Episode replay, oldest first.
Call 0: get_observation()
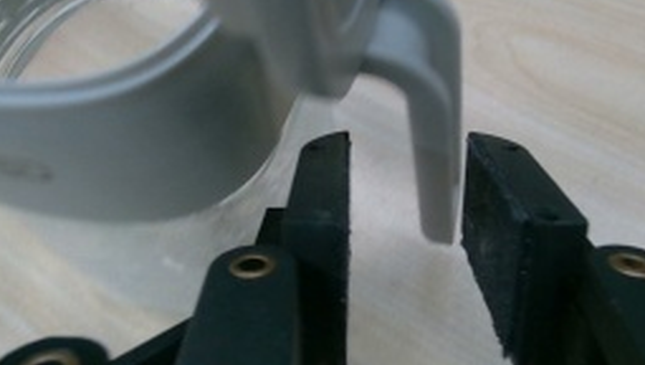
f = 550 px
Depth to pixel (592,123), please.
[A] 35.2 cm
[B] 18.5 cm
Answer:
B
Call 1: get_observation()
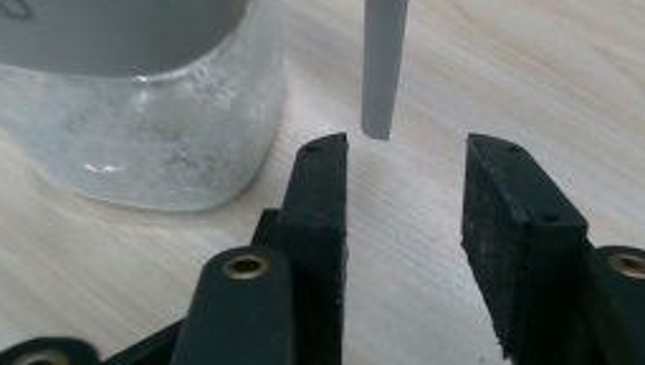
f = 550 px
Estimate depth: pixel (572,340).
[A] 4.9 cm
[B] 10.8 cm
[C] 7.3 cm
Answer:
C
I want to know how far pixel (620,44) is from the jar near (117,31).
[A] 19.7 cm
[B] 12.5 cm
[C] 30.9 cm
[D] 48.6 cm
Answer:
A
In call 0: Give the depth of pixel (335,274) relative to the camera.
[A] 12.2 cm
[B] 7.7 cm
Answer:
B
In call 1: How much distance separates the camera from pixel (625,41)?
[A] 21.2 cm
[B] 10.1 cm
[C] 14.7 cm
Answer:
A
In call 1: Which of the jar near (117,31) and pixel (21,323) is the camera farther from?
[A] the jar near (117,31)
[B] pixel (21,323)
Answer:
B
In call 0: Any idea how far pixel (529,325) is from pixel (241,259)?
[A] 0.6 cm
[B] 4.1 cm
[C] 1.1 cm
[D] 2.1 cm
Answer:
B
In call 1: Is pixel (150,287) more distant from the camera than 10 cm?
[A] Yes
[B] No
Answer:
A
